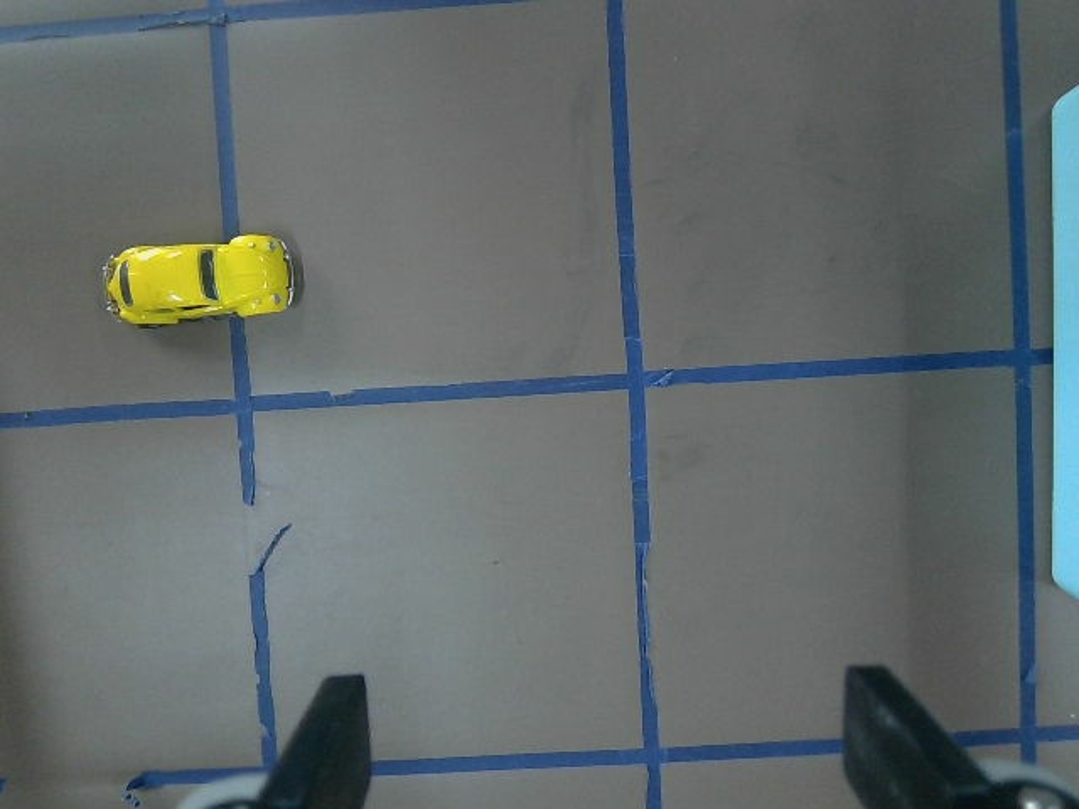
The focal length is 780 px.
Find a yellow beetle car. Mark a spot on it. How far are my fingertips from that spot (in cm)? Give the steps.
Where the fingertips would meet: at (602, 692), depth ~ 16.0 cm
Yellow beetle car: at (171, 285), depth ~ 45.0 cm
Forward = object depth - fingertip depth = 45.0 - 16.0 = 29.0 cm
Right of the fingertips ~ -23.0 cm
Down from the fingertips ~ -12.6 cm
Straight-line distance = sqrt(forward**2 + right**2 + down**2) = sqrt(29.0**2 + (-23.0)**2 + (-12.6)**2) = 39.1 cm
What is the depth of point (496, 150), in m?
0.480
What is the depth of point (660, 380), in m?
0.487
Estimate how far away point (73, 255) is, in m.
0.490
